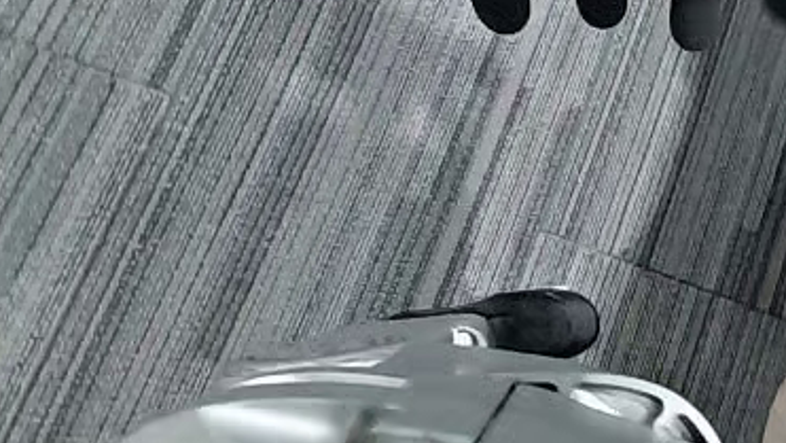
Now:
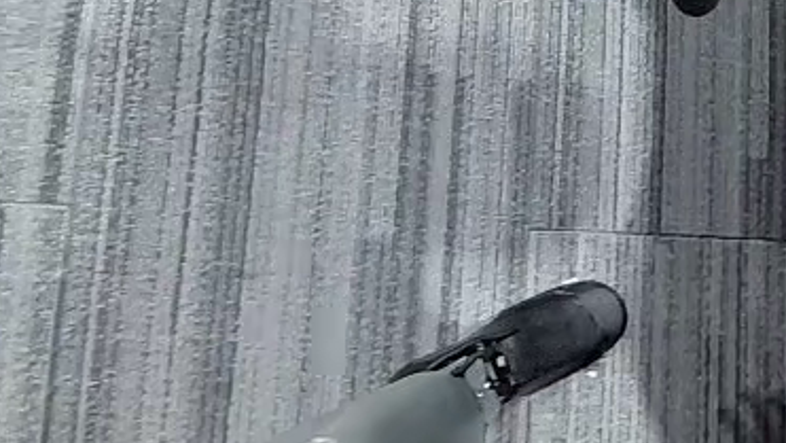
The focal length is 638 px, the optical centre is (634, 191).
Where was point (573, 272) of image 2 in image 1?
[564, 278]
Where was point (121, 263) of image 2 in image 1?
[196, 156]
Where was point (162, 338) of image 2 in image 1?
[208, 227]
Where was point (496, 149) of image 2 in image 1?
[532, 155]
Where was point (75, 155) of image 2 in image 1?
[188, 58]
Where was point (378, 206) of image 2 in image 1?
[420, 173]
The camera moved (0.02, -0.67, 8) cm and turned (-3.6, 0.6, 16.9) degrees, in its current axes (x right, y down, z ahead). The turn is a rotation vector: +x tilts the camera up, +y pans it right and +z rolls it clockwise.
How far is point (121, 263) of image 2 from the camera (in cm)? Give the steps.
Same point in image 1: (196, 156)
Lens distortion: small
Corrected for the turn = (196, 156) rotated by (3.6, -0.6, -16.9) degrees = (190, 247)
Disparity in x = 190 − 121 = 69 px
Pixels from centre = 190 − 634 = -444 px
Depth = (focal length × move right − pixels from centre × move ahead) ÷ disparity = (638 × 0.02 − (-444) × 8) ÷ 69 = (12.76 − (-3552)) ÷ 69 = 3564.76 ÷ 69 = 51.7 cm
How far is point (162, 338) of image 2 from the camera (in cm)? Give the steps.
Same point in image 1: (208, 227)
Lens distortion: small
Corrected for the turn = (208, 227) rotated by (3.6, -0.6, -16.9) degrees = (225, 311)
Disparity in x = 225 − 162 = 63 px
Pixels from centre = 225 − 634 = -409 px
Depth = (focal length × move right − pixels from centre × move ahead) ÷ disparity = (638 × 0.02 − (-409) × 8) ÷ 63 = (12.76 − (-3272)) ÷ 63 = 3284.76 ÷ 63 = 52.1 cm
